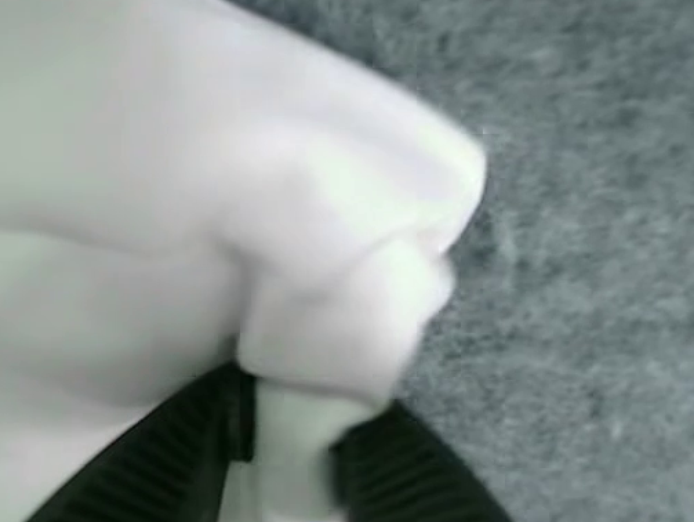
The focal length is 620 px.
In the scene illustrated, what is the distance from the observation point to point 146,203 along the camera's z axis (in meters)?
0.119

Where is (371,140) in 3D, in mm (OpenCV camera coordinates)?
(5, -22, 116)

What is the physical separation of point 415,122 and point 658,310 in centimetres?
6.1

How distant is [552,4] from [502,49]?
12 mm

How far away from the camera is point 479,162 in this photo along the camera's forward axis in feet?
0.401

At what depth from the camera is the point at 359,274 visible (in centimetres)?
11.7

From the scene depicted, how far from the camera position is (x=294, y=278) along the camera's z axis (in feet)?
0.390

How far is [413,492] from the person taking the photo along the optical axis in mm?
93

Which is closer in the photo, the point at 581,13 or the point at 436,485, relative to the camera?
the point at 436,485

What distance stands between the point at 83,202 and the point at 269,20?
1.96 inches

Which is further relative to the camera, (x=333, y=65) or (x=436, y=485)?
(x=333, y=65)

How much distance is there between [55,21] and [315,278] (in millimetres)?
67

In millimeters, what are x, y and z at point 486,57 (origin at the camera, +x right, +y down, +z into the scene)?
(26, -39, 121)

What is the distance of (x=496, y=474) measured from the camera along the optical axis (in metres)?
0.135

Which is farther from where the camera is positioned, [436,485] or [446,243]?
[446,243]

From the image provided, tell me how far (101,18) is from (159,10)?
0.011 metres

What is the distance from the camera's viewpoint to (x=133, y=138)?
0.117 meters

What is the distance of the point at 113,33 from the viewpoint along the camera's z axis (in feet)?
0.375

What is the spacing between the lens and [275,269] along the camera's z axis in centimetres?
11.9

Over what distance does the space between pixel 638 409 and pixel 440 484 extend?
5.9 cm

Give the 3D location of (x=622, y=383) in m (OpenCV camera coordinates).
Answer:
(0.056, 0.025, 0.131)
